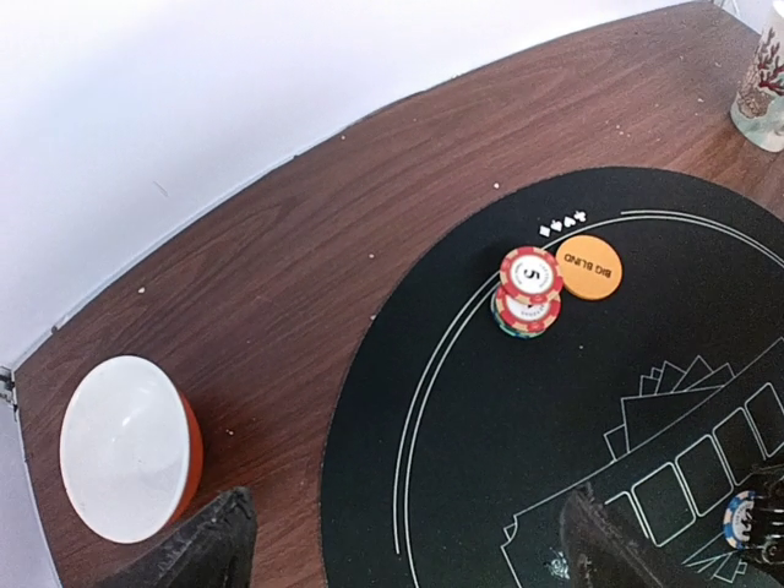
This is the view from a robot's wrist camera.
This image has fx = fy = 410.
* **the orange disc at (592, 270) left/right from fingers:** 4.9 inches to the right.
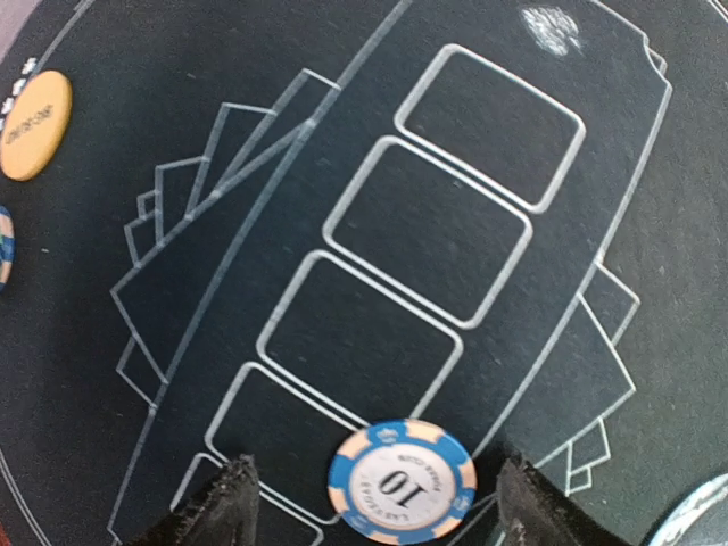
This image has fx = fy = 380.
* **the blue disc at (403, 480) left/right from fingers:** 0.3 inches to the right.
